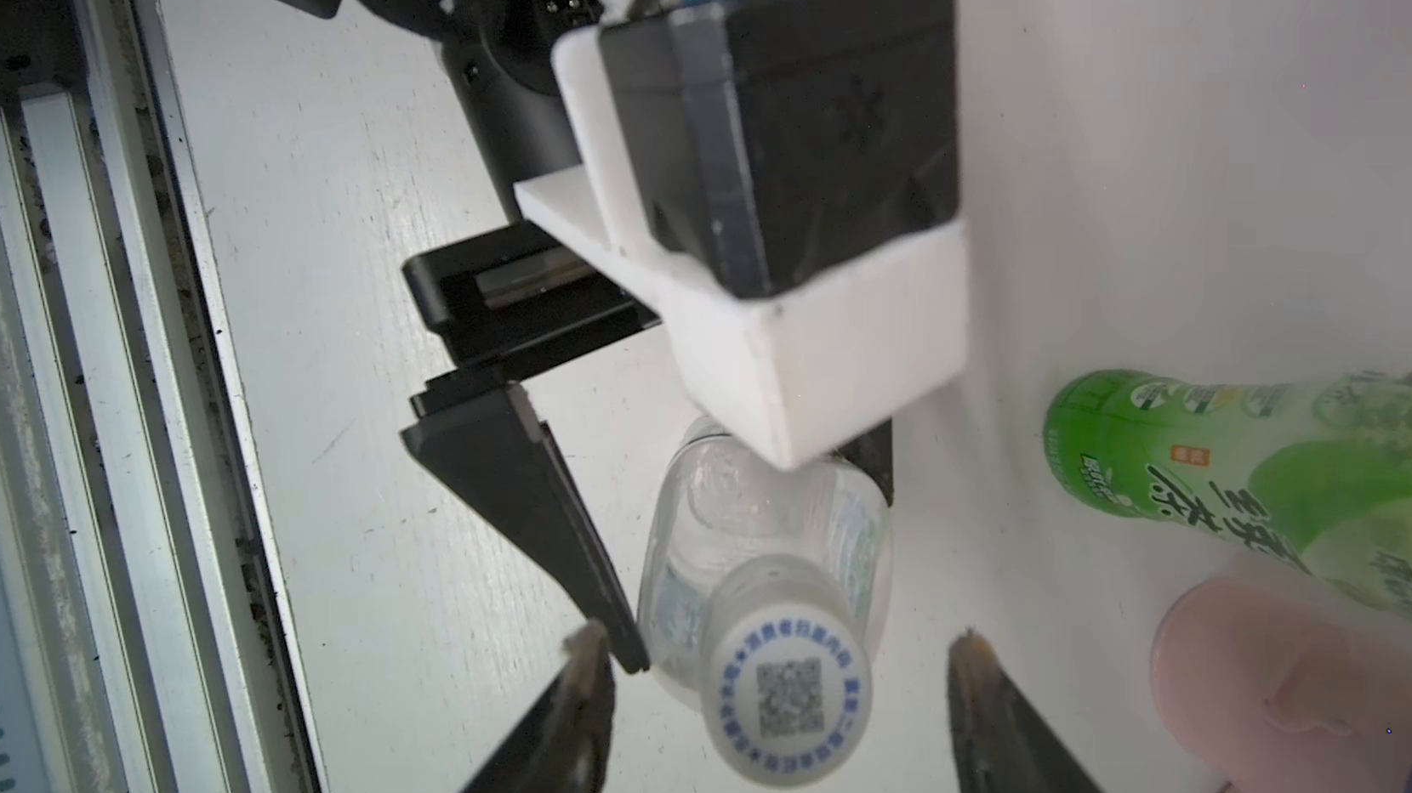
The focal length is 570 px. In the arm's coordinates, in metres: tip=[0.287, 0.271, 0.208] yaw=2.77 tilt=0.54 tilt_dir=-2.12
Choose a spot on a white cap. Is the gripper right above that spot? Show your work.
White cap: pixel (784, 694)
Spot straight below the gripper: (776, 669)
Offset right in the picture ≈ 0.001 m
Offset up in the picture ≈ -0.003 m
Picture right, in the arm's axes = (cos(yaw), sin(yaw)) = (cos(2.77), sin(2.77)) = (-0.932, 0.363)
Picture up, in the arm's axes = (-sin(yaw), cos(yaw)) = (-0.363, -0.932)
Move = offset right × picture right + offset up × picture up = 0.001 × (-0.932, 0.363) + (-0.003) × (-0.363, -0.932) = (0.000, 0.003) m
Target = tip + move = (0.287, 0.271) + (0.000, 0.003) = (0.287, 0.274) m
Length of the move = √(0.000² + 0.003²) = 0.003 m
Lined up (within 0.02 m)? 0.003 < 0.02, so yes
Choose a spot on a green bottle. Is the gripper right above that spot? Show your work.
Green bottle: pixel (1329, 490)
Spot straight below the gripper: (776, 669)
Offset right in the picture ≈ 0.164 m
Offset up in the picture ≈ 0.018 m
Picture right, in the arm's axes = (cos(yaw), sin(yaw)) = (cos(2.77), sin(2.77)) = (-0.932, 0.363)
Picture up, in the arm's axes = (-sin(yaw), cos(yaw)) = (-0.363, -0.932)
Move = offset right × picture right + offset up × picture up = 0.164 × (-0.932, 0.363) + 0.018 × (-0.363, -0.932) = (-0.159, 0.043) m
Target = tip + move = (0.287, 0.271) + (-0.159, 0.043) = (0.128, 0.314) m
Length of the move = √((-0.159)² + 0.043²) = 0.165 m
Lined up (within 0.02 m)? 0.165 ≥ 0.02, so no
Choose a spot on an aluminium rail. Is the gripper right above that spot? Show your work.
Aluminium rail: pixel (128, 455)
Spot straight below the gripper: (776, 669)
Offset right in the picture ≈ -0.287 m
Offset up in the picture ≈ 0.012 m
Picture right, in the arm's axes = (cos(yaw), sin(yaw)) = (cos(2.77), sin(2.77)) = (-0.932, 0.363)
Picture up, in the arm's axes = (-sin(yaw), cos(yaw)) = (-0.363, -0.932)
Move = offset right × picture right + offset up × picture up = -0.287 × (-0.932, 0.363) + 0.012 × (-0.363, -0.932) = (0.263, -0.115) m
Target = tip + move = (0.287, 0.271) + (0.263, -0.115) = (0.550, 0.156) m
Length of the move = √(0.263² + (-0.115)²) = 0.287 m
Lined up (within 0.02 m)? 0.287 ≥ 0.02, so no
